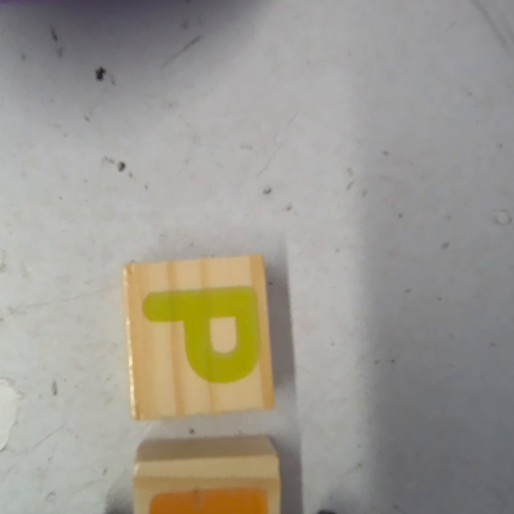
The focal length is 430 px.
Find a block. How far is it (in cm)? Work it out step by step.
Pixel: (196, 305)
Endpoints: (127, 342), (268, 333)
Size in the image = √((268 - 127)² + (342 - 333)²) = 141 px
True size ≈ 2.9 cm
Depth = focal length · true size / size in the image = 430 · 2.9 / 141 = 8.8 cm
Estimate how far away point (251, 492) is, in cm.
8.7
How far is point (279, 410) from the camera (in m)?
0.10
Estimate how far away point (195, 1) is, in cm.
10.3
